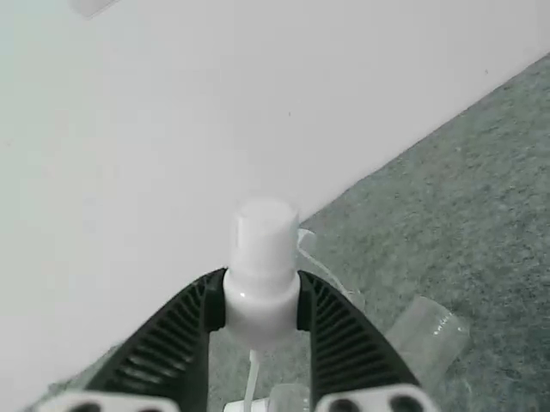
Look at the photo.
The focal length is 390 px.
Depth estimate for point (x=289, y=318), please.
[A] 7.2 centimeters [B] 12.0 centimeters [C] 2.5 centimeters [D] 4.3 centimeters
[B]
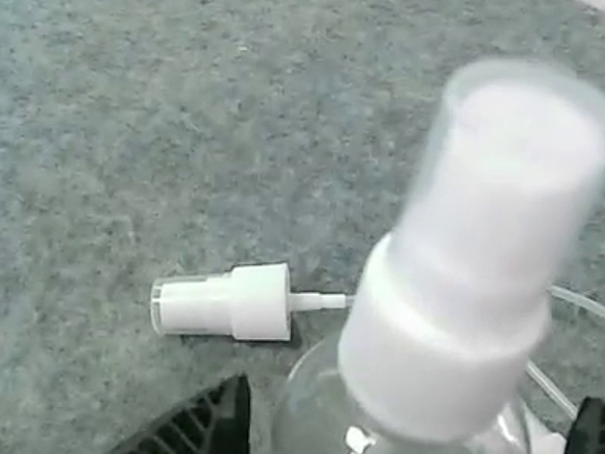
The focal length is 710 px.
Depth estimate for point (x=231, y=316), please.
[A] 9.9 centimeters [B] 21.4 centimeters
[B]
